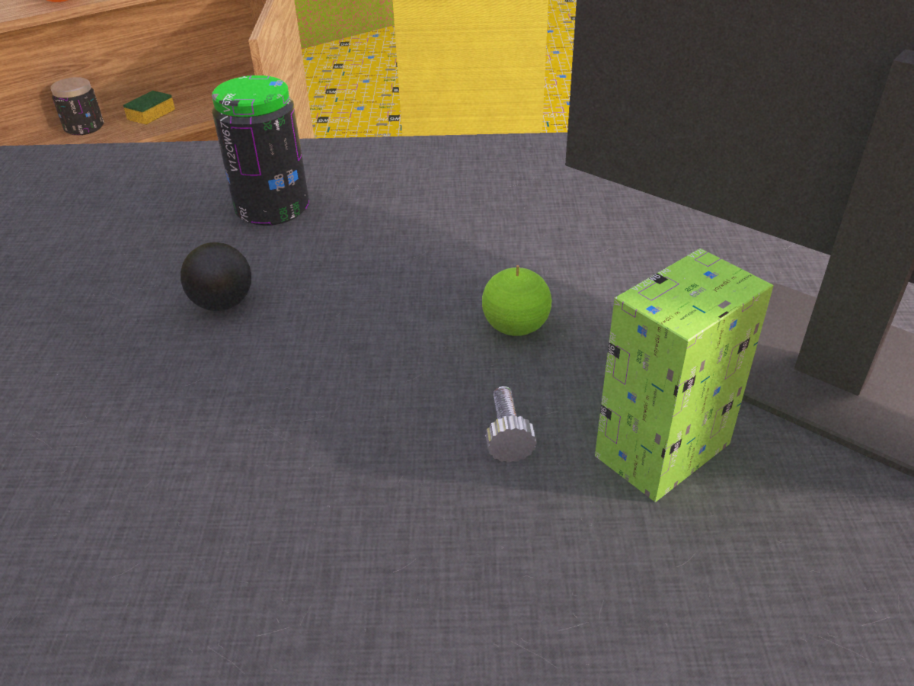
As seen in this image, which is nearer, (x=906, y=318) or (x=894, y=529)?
(x=894, y=529)

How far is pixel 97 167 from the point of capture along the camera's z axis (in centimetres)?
104.9

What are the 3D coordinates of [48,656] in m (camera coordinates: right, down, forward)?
(-0.264, 0.202, 0.524)

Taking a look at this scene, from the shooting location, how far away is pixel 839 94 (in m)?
0.59

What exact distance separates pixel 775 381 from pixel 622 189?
0.36 meters

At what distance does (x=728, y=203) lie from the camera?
2.276 ft

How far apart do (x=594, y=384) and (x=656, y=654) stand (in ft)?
0.83

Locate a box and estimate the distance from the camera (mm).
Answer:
[678, 369], 526 mm

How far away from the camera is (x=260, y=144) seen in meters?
0.86

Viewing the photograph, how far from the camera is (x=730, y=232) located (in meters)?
0.89

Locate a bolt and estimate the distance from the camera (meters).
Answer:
(509, 430), 0.619 meters

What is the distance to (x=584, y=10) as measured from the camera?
68.8cm

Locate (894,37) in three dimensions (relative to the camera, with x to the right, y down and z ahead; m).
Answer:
(0.296, -0.206, 0.549)

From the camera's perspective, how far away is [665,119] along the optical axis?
27.22 inches

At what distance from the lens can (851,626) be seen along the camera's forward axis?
20.75 inches

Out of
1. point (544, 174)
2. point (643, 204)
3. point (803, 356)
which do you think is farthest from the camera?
point (544, 174)

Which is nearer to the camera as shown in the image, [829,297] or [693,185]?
[829,297]

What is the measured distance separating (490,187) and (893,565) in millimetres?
604

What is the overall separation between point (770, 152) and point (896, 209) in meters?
0.11
